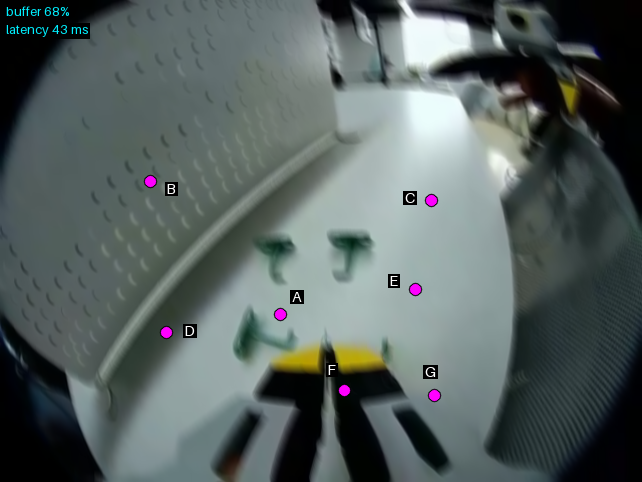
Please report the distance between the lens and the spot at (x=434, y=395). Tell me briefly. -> Around 113 millimeters.
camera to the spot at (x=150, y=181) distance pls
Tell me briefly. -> About 171 millimeters from the camera.
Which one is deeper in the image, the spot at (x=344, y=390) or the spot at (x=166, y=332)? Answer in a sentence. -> It's the spot at (x=166, y=332).
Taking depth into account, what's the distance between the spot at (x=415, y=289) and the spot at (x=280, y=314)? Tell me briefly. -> 125 millimeters or so.
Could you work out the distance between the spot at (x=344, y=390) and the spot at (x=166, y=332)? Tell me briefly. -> Somewhere around 225 millimeters.
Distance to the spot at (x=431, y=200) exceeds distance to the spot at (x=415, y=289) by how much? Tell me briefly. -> About 83 millimeters further away.
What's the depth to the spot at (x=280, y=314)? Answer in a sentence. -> I'd say 184 millimeters.
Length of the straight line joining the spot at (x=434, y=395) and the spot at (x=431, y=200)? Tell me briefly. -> About 237 millimeters, straight-line.
